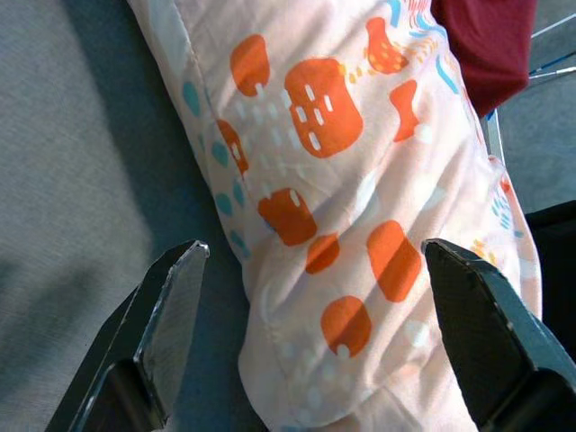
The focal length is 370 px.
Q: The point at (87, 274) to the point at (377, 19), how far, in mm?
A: ~189 mm
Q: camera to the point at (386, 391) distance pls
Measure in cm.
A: ~14.3 cm
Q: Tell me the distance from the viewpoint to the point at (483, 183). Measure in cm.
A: ~20.8 cm
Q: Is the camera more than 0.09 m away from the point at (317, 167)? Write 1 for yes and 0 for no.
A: 1
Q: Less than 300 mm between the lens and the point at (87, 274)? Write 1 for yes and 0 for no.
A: 1
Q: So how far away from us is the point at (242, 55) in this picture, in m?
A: ~0.173 m
